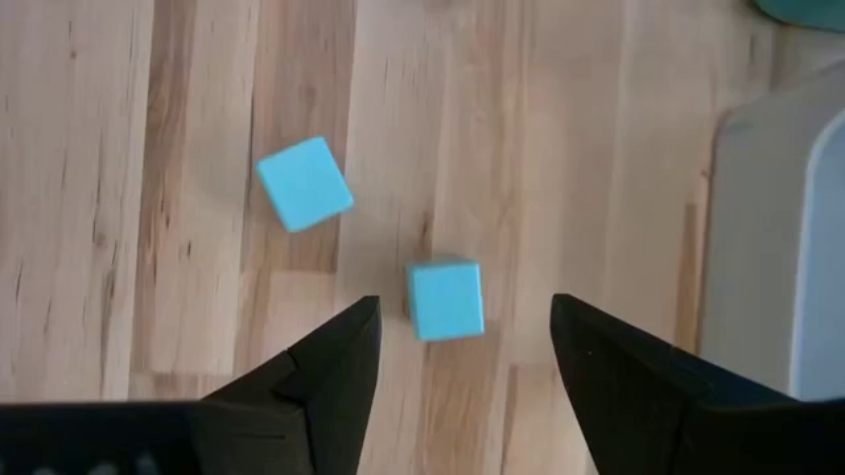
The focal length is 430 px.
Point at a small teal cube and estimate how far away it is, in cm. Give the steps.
Position in the image: (300, 176)
Edges: (288, 149), (322, 220)
Size in pixels = sqrt((322 - 288)^2 + (220 - 149)^2) = 79 px
Actual size: about 3.1 cm
Depth = focal length * actual size / size in pixels = 430 * 3.1 / 79 = 16.9 cm
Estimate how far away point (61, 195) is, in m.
0.182
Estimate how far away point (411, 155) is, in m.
0.204
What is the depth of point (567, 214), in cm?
21.7
